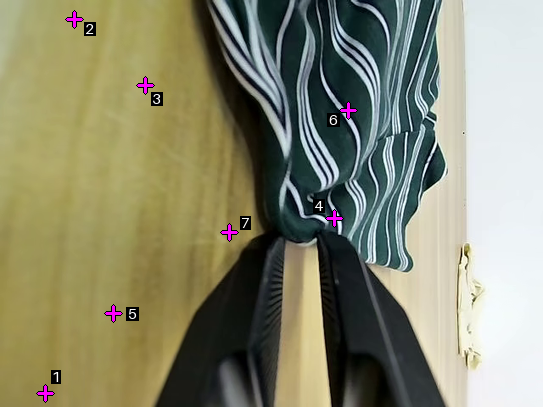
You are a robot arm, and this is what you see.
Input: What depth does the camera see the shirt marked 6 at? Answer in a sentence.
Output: Looking through the camera, the shirt marked 6 is about 4.2 inches away.
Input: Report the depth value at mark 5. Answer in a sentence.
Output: Mark 5 sits 2.8 inches from the camera.
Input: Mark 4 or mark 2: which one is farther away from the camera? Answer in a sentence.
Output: Between mark 4 and mark 2, the object deeper in the scene is mark 4.
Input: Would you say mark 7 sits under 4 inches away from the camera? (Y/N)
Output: Y
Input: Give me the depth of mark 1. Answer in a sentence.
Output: In this image, the depth of mark 1 is roughly 2.5 inches.
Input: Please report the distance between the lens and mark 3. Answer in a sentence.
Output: The scene depth at mark 3 is 3.0 inches.
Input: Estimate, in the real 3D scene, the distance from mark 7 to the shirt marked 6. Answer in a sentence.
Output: The vector from mark 7 to the shirt marked 6 has a length of 2.8 inches.
